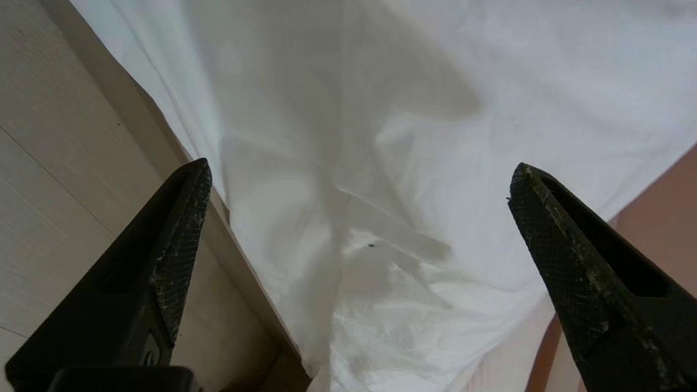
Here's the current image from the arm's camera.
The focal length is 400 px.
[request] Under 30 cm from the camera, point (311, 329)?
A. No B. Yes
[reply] A. No
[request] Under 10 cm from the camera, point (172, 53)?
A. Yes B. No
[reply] B. No
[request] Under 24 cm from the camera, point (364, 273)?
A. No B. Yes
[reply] A. No
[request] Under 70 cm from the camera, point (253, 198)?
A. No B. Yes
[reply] B. Yes
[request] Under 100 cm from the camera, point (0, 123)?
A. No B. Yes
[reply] B. Yes
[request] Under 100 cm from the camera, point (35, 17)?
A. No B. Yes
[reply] B. Yes
